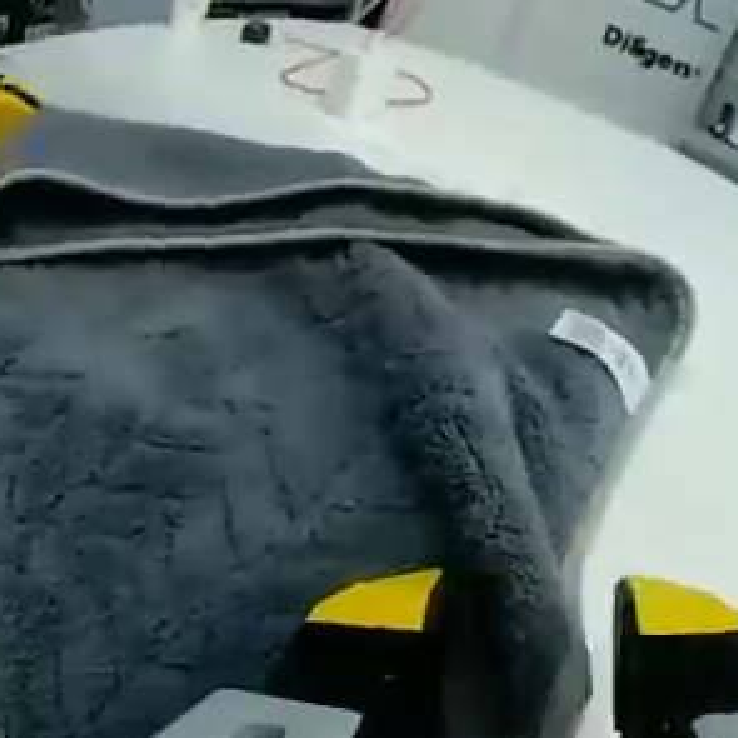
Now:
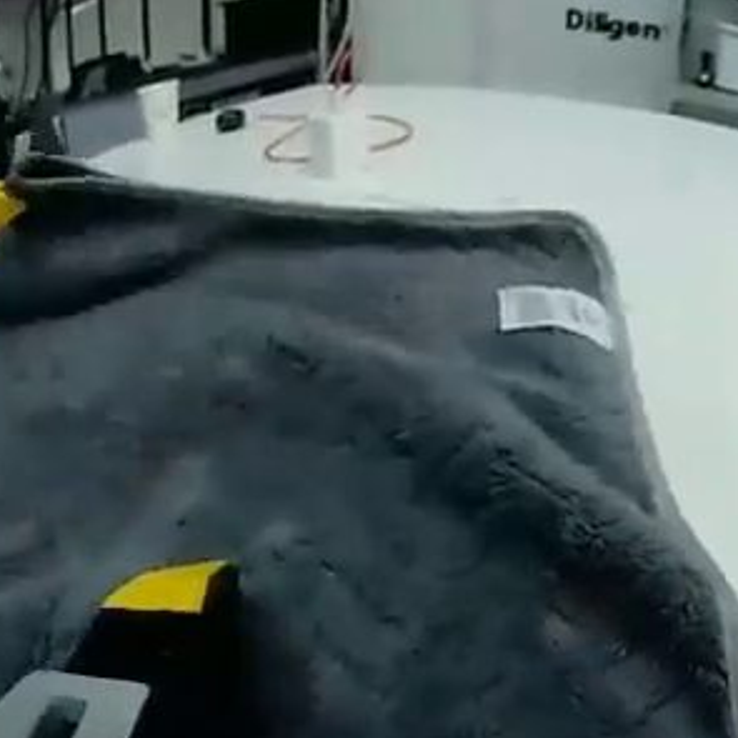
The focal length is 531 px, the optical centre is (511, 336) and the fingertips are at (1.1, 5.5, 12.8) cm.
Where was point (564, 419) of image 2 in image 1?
[539, 433]
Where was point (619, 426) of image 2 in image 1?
[587, 476]
